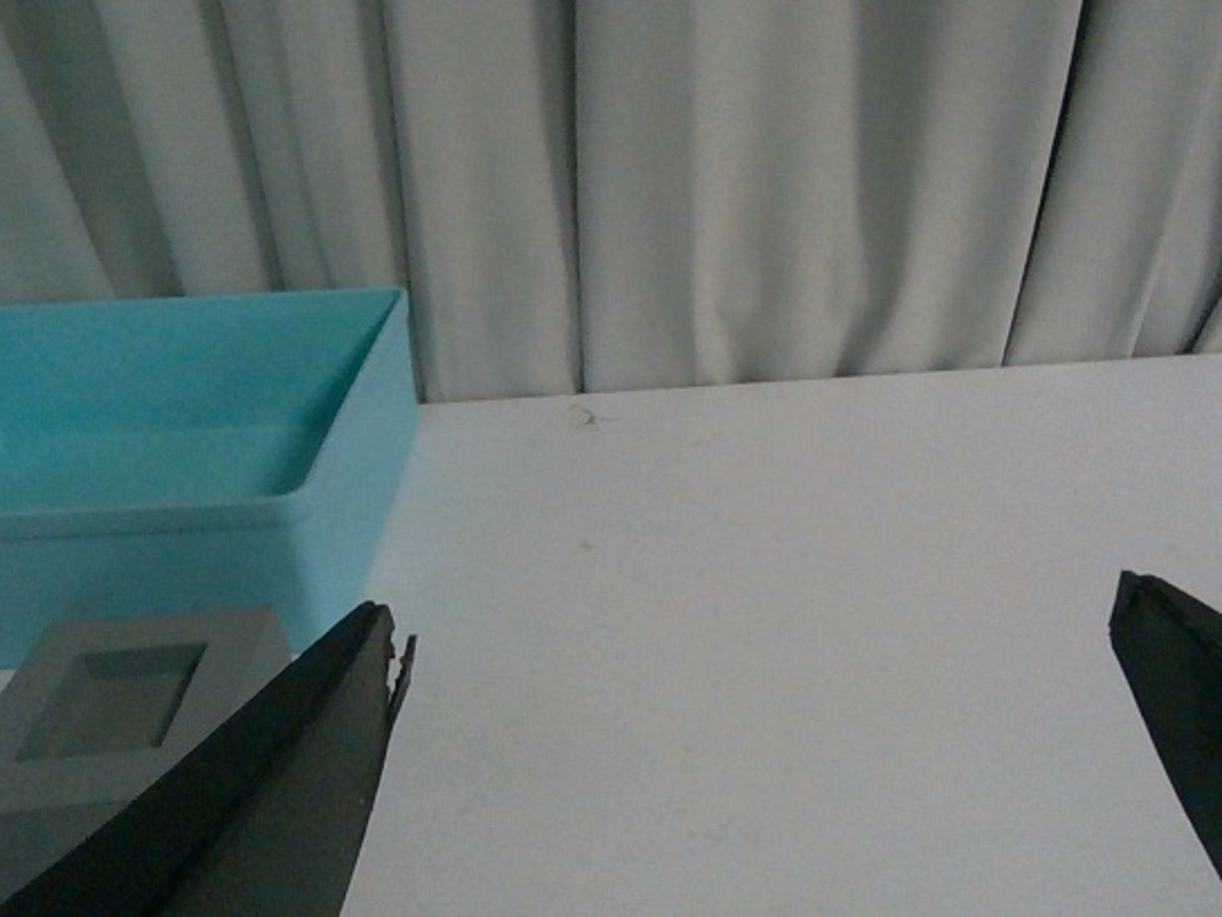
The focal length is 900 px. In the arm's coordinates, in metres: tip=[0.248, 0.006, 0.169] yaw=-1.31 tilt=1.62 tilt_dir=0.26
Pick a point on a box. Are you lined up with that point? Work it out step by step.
Box: pixel (108, 702)
Where the gripper would land, going straight down: below the image
Gap right in the image ≈ -0.228 m
Gap up in the image ≈ 0.178 m
Image right, in the arm's axes = (cos(yaw), sin(yaw)) = (cos(-1.31), sin(-1.31)) = (0.258, -0.966)
Image up, in the arm's axes = (-sin(yaw), cos(yaw)) = (0.966, 0.258)
Move = gap right · image right + gap up · image up = -0.228 · (0.258, -0.966) + 0.178 · (0.966, 0.258) = (0.113, 0.266) m
New position = tip + move = (0.248, 0.006) + (0.113, 0.266) = (0.361, 0.272) m
Distance to move = √(0.113² + 0.266²) = 0.289 m
Lined up (within 0.02 m)? 0.289 ≥ 0.02, so no
